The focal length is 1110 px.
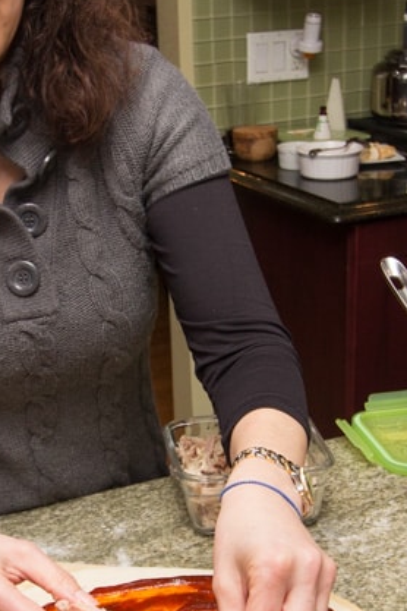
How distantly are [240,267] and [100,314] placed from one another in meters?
0.16

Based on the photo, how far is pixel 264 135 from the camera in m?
2.50

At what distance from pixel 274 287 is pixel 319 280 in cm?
19

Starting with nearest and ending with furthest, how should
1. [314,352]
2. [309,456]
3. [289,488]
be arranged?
[289,488] → [309,456] → [314,352]

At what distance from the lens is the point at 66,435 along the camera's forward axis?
3.96 feet

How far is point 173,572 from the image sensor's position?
3.17 ft

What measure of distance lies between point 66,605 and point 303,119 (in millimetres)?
2114

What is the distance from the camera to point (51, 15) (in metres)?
1.15

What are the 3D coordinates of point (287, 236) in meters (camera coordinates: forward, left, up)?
(2.41, -0.18, 0.15)

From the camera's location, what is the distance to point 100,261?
1147 mm

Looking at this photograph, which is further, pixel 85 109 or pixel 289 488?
pixel 85 109

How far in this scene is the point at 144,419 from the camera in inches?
51.5

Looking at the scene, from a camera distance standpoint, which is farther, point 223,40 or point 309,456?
point 223,40

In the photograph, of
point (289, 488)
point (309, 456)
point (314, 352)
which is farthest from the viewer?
point (314, 352)

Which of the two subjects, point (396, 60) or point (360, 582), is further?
point (396, 60)

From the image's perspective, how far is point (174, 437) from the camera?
1.12 metres

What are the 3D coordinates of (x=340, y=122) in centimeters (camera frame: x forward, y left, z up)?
(261, -32, 42)

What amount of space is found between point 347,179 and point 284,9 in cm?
54

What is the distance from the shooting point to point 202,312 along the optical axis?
1110mm

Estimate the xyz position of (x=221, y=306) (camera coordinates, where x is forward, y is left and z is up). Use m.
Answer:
(1.10, -0.02, 0.00)

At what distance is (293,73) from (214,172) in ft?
5.29

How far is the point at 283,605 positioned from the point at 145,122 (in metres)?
0.57

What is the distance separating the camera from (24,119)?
1130 millimetres
